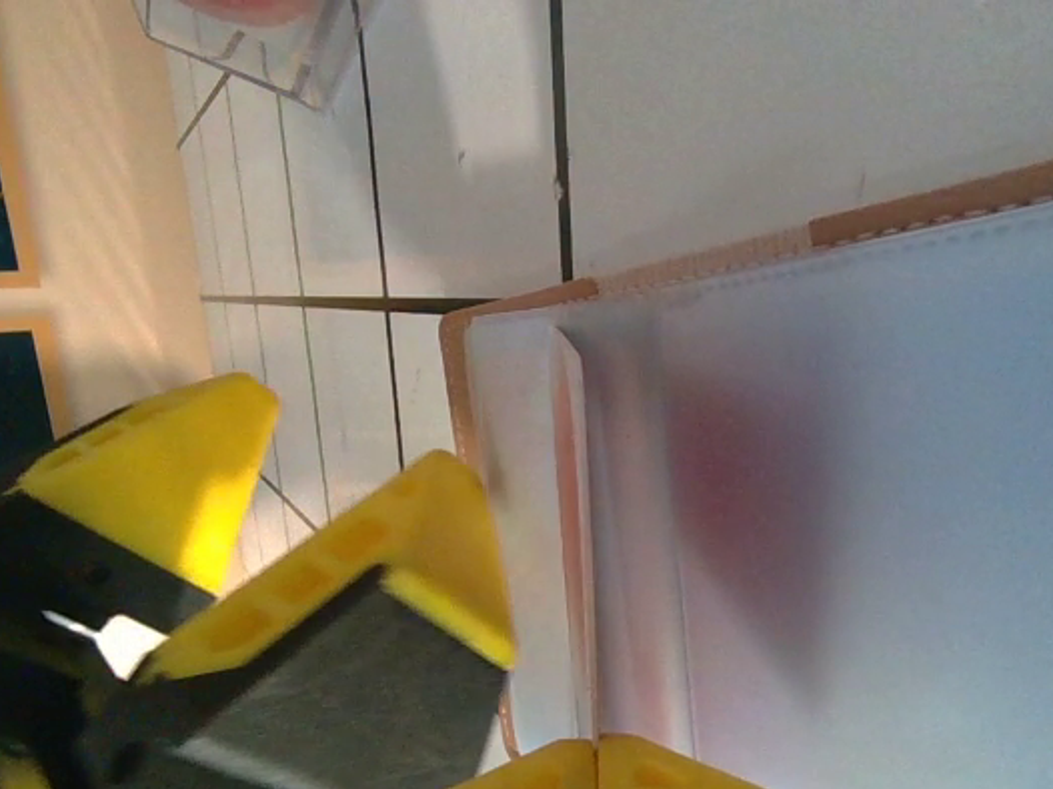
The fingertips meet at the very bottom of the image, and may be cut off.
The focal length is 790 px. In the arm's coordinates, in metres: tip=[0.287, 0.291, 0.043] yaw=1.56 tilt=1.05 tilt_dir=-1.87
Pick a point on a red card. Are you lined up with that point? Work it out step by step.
Red card: at (739, 471)
Where the gripper would land if it went straight down: (752, 724)
Error right in the image ≈ -0.001 m
Error up in the image ≈ 0.034 m
Image right, in the arm's axes = (cos(yaw), sin(yaw)) = (cos(1.56), sin(1.56)) = (0.011, 1.000)
Image up, in the arm's axes = (-sin(yaw), cos(yaw)) = (-1.000, 0.011)
Move = error right × image right + error up × image up = -0.001 × (0.011, 1.000) + 0.034 × (-1.000, 0.011) = (-0.034, -0.001) m
Goal = tip + move = (0.287, 0.291) + (-0.034, -0.001) = (0.253, 0.290) m
Distance to move = √((-0.034)² + (-0.001)²) = 0.034 m
Lined up (within 0.02 m)? 0.034 ≥ 0.02, so no
